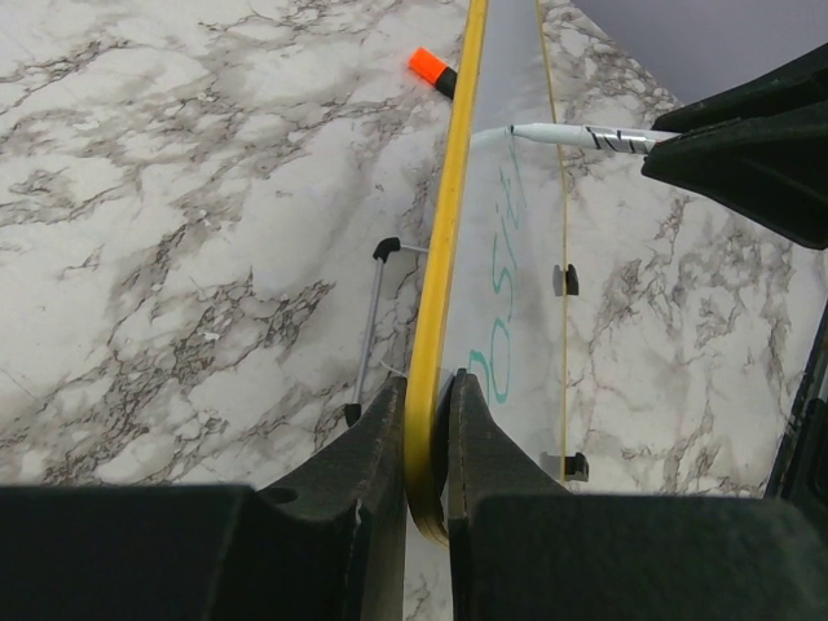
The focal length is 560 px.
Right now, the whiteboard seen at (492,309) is 2.1 inches from the gripper tips.
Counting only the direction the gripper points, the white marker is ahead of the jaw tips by 5.1 inches.
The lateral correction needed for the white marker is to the right.
